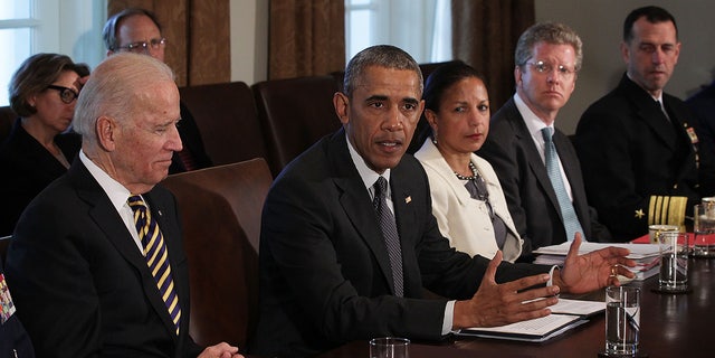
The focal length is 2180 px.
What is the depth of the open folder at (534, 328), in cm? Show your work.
Opposite edges: (456, 333), (605, 304)
Physical span ≈ 32.3 cm
Span in pixels = √((605 - 456)² + (333 - 304)²) = 152 px
Distance = focal length × physical span / span in pixels = 2180 × 32.3 / 152 = 463.2 cm
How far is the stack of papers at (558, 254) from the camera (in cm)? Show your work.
Opposite edges: (535, 259), (659, 263)
Physical span ≈ 35.4 cm
Span in pixels = √((659 - 535)² + (263 - 259)²) = 124 px
Distance = focal length × physical span / span in pixels = 2180 × 35.4 / 124 = 622.4 cm
